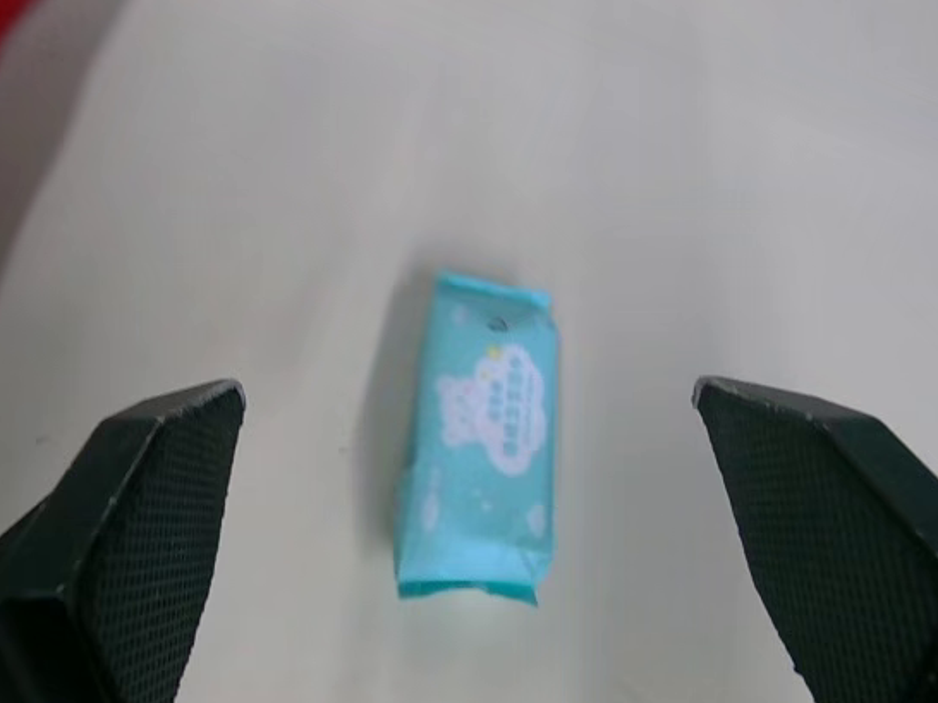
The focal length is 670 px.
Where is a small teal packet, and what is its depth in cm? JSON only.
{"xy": [475, 521], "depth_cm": 19.8}
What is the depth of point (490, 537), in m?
0.197
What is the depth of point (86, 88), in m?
0.241
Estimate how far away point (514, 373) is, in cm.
21.9
